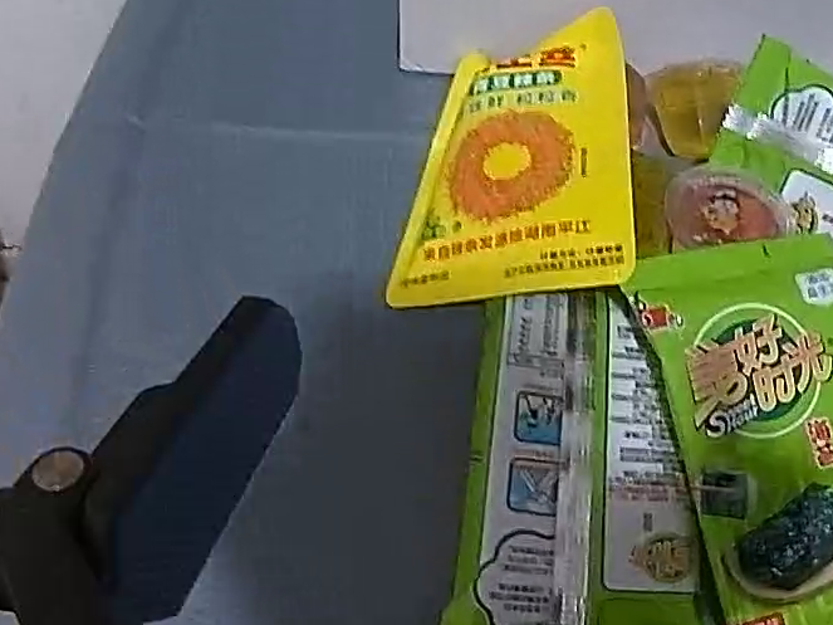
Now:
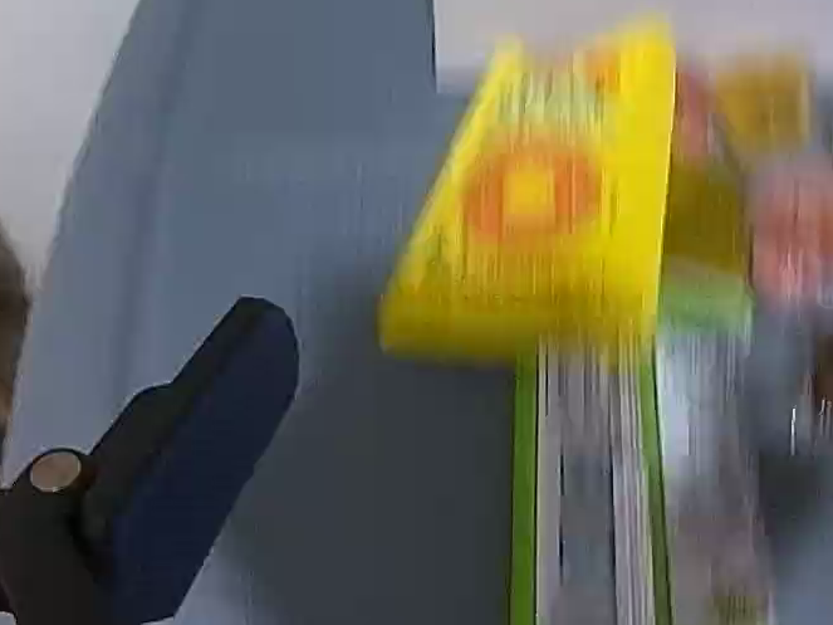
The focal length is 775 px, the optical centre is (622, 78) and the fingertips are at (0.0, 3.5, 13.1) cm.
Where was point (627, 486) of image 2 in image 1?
[573, 436]
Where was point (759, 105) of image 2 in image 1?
[689, 105]
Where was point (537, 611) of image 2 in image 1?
[482, 540]
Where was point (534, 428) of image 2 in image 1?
[493, 380]
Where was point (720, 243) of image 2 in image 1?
[651, 229]
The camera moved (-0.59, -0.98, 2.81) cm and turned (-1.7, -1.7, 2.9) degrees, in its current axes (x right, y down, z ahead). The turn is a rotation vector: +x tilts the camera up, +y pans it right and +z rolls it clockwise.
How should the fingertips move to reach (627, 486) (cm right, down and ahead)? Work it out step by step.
In image 1: (573, 436)
Lens distortion: too large to triangulate
Estimated depth ≈ 18.2 cm
Right of the camera ≈ 0.1 cm
Down from the camera ≈ 10.6 cm
Offset = (right, down, depth) - fingertips = (0.1, 10.6, 18.2) - (0.0, 3.5, 13.1) = (0.1, 7.1, 5.1) cm
Would closing now pinch that exact spot? no
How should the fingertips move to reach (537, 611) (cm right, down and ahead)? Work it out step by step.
In image 1: (482, 540)
Lens distortion: too large to triangulate
Estimated depth ≈ 15.8 cm
Right of the camera ≈ -2.1 cm
Down from the camera ≈ 13.2 cm
Offset = (right, down, depth) - fingertips = (-2.1, 13.2, 15.8) - (0.0, 3.5, 13.1) = (-2.1, 9.7, 2.7) cm
Would closing now pinch that exact spot? no
